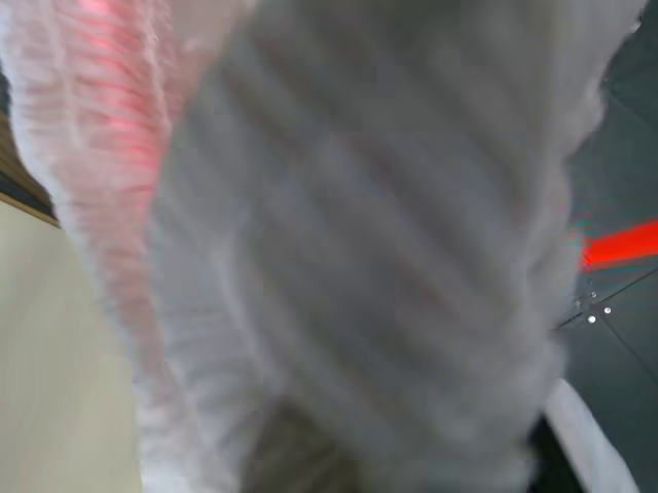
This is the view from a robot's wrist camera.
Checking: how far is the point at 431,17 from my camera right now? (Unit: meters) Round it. The depth at the point at 431,17 is 0.11 m.
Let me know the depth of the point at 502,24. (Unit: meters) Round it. In this image, the depth of the point at 502,24 is roughly 0.11 m.
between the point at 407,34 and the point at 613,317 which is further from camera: Looking at the point at 407,34 and the point at 613,317, the one further back is the point at 613,317.
